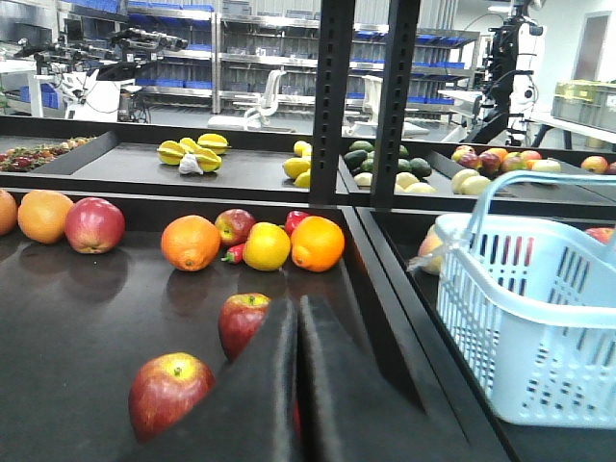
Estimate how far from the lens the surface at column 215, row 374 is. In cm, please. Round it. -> Somewhere near 54 cm.
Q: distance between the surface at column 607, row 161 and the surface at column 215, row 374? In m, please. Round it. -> Best guess: 1.79 m.
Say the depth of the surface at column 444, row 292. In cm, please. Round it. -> Depth: 64 cm.
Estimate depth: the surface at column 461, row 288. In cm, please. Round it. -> 58 cm, roughly.
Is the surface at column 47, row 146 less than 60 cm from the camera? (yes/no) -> no
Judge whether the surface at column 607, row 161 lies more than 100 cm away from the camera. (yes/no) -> yes
